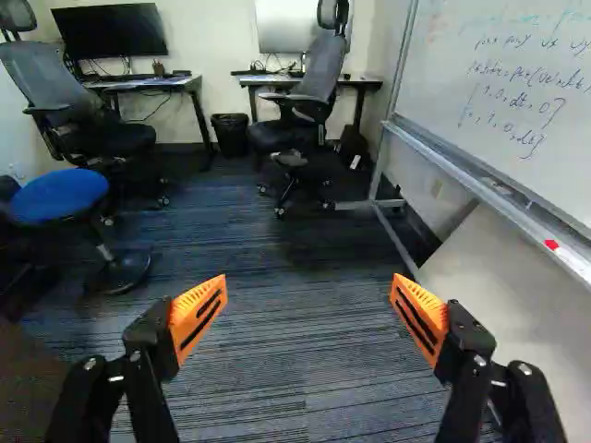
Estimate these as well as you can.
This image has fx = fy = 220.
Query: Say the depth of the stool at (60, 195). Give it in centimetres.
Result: 84.3 centimetres
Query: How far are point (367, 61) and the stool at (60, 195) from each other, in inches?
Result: 104.3 inches
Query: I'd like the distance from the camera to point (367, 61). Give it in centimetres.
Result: 223.1 centimetres
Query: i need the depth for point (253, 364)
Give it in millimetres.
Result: 903 millimetres
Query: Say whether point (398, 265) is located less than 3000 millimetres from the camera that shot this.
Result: Yes
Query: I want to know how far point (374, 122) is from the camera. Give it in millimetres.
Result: 2179 millimetres
